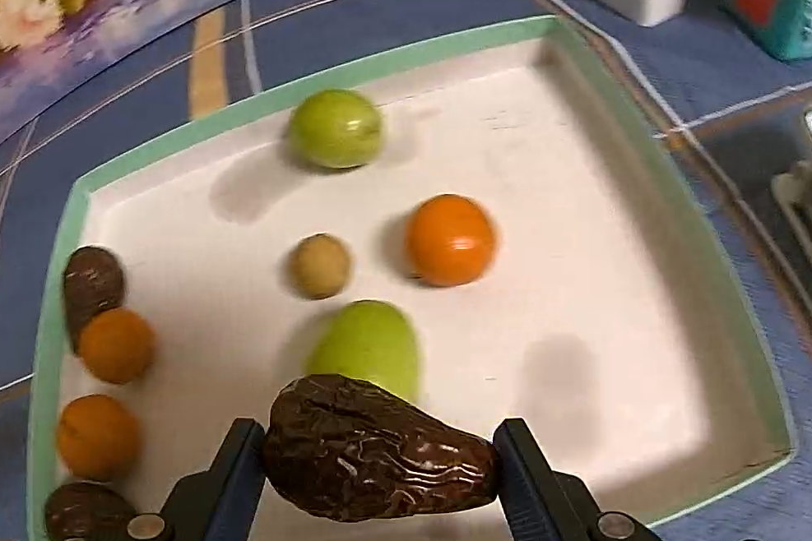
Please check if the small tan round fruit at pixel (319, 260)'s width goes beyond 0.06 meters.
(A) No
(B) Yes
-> A
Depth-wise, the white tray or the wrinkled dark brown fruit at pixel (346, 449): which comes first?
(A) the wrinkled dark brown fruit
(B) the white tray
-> A
